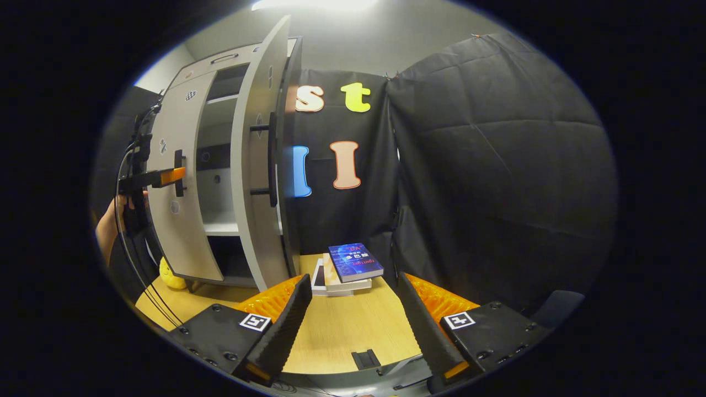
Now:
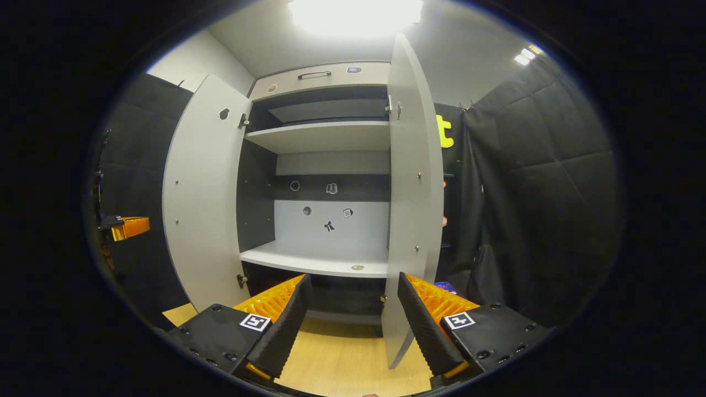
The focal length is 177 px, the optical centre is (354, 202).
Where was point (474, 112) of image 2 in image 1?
[397, 80]
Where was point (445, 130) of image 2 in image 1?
[363, 96]
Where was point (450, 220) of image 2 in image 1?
[364, 182]
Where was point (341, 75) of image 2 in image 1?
[246, 55]
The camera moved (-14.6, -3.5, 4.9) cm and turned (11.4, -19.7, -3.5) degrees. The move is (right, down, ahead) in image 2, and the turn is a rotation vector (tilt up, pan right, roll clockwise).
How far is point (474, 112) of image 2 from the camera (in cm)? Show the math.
Match in image 1: (397, 80)
Lens distortion: too large to triangulate
Depth by eye ≈ 79.3 cm
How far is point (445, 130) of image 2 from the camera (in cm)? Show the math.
Match in image 1: (363, 96)
Lens distortion: too large to triangulate
Depth by eye ≈ 92.8 cm
